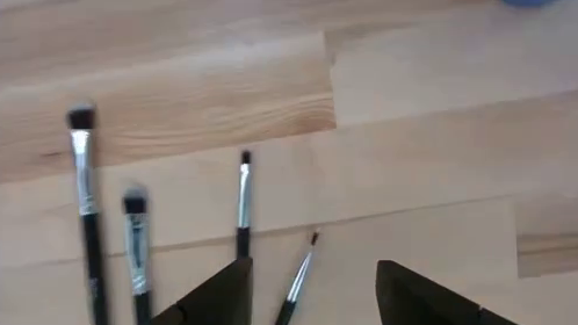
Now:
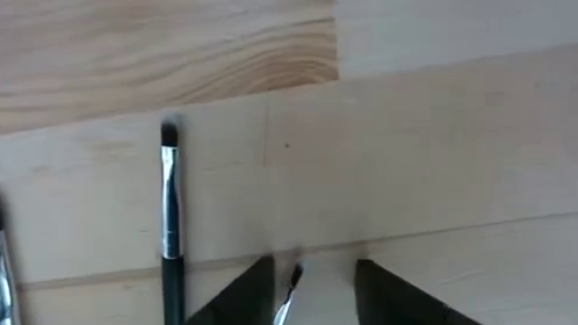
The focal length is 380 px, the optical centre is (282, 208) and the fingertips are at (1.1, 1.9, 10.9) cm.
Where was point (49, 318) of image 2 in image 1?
[165, 269]
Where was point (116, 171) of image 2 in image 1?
[214, 178]
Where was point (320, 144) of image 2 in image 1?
[328, 162]
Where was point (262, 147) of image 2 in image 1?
[296, 164]
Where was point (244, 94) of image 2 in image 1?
[286, 136]
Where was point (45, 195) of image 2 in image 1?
[172, 192]
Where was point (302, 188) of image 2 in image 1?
[319, 187]
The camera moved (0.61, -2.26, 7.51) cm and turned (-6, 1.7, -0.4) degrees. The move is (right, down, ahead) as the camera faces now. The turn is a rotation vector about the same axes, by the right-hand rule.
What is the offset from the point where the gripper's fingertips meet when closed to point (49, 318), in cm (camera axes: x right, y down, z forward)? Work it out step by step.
In image 1: (165, 269)
Lens distortion: small
With the camera's turn undone = (165, 269) rotated by (6, -1.7, 0.4) degrees = (154, 228)
Shift in x = 154 - 49 = 105 px
Pixels from centre = 154 - 282 = -128 px
Depth = (focal length * move right - pixels from centre * move ahead) / shift = (380 * 0.61 - (-128) * 7.51) / 105 = (231.8 - (-961.28)) / 105 = 1193.08 / 105 = 11.4 cm
Right of the camera = (x - centre x) * depth / focal length = (49 - 282) * 11.4 / 380 = -7.0 cm
Down from the camera = (y - centre y) * depth / focal length = (318 - 208) * 11.4 / 380 = 3.3 cm
From the fingertips = (right, down, depth) - fingertips = (-7.0, 3.3, 11.4) - (1.1, 1.9, 10.9) = (-8.1, 1.4, 0.5) cm
Between the fingers? no
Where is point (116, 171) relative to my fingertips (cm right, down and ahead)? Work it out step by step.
In image 1: (214, 178)
Lens distortion: small
With the camera's turn undone = (214, 178) rotated by (6, -1.7, 0.4) degrees = (202, 137)
Shift in x = 202 - 116 = 86 px
Pixels from centre = 202 - 282 = -80 px
Depth = (focal length * move right - pixels from centre * move ahead) / shift = (380 * 0.61 - (-80) * 7.51) / 86 = (231.8 - (-600.8)) / 86 = 832.6 / 86 = 9.7 cm
Right of the camera = (x - centre x) * depth / focal length = (116 - 282) * 9.7 / 380 = -4.2 cm
Down from the camera = (y - centre y) * depth / focal length = (171 - 208) * 9.7 / 380 = -0.9 cm
From the fingertips = (right, down, depth) - fingertips = (-4.2, -0.9, 9.7) - (1.1, 1.9, 10.9) = (-5.3, -2.8, -1.2) cm
Between the fingers? no
